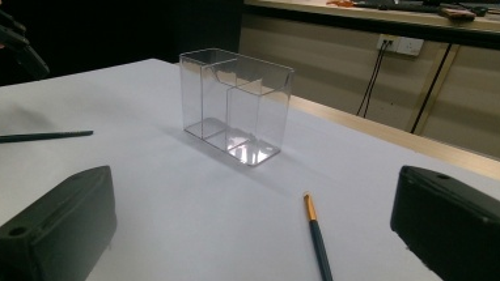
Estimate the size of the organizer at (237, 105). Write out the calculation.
True size ≈ 13.1 cm
Edge pixels: (182, 98), (286, 116)
Size in pixels = √((286 - 182)² + (116 - 98)²) = 106 px
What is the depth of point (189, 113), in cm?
36.1
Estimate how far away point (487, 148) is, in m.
1.199
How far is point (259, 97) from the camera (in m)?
0.269
